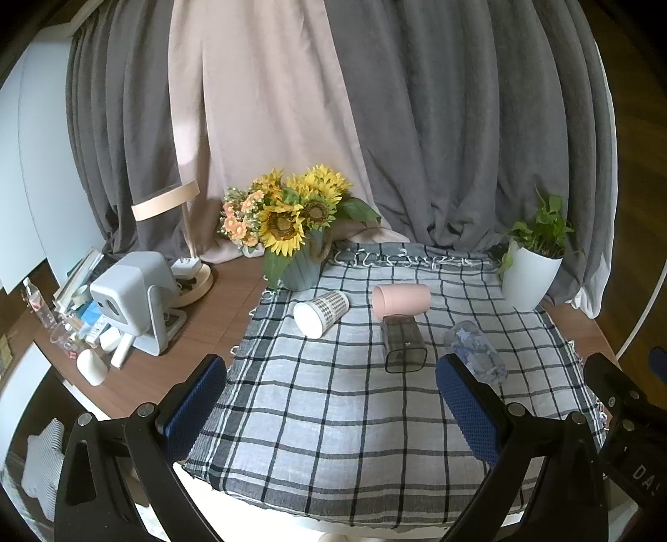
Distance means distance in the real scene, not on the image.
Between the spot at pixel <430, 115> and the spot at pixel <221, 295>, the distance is 66cm.
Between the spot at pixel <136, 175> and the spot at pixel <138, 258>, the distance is 36cm.
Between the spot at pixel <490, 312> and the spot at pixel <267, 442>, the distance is 51cm.
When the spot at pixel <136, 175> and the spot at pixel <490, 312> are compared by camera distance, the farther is the spot at pixel <136, 175>.
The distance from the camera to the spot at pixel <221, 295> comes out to 61cm.
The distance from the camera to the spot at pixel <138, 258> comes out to 43cm.
